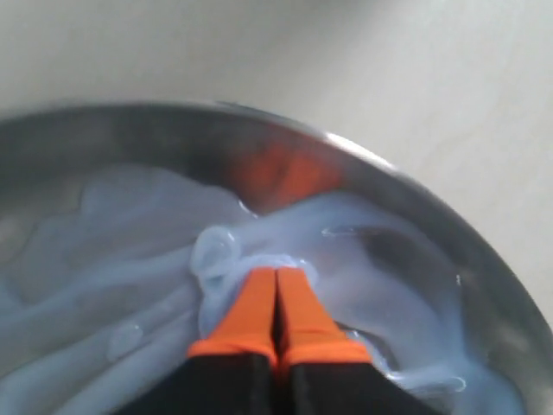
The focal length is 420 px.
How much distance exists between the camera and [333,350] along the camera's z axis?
0.08 metres

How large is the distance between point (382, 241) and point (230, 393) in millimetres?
76

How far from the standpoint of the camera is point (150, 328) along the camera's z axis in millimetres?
119

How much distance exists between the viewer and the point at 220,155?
0.12 metres

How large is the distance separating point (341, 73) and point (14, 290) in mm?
109

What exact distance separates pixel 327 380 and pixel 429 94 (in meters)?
0.10

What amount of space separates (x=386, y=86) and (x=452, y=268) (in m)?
0.06

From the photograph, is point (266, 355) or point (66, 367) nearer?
point (266, 355)

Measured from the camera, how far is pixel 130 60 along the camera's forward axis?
121 millimetres

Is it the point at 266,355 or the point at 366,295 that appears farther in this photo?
the point at 366,295

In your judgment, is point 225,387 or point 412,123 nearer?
point 225,387

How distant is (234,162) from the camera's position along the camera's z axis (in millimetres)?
121

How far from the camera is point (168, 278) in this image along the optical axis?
0.12m

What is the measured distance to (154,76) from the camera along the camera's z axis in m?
0.12

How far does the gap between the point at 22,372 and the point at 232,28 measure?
0.11m

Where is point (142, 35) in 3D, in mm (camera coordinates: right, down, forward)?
(-38, -43, 122)

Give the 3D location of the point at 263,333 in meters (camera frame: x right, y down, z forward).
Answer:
(-0.002, 0.028, 0.083)

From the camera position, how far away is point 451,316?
0.13 metres

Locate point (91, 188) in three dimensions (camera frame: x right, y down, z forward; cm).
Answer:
(-5.0, 0.0, 11.7)

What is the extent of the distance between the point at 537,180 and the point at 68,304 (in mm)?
145

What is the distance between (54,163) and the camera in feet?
0.38
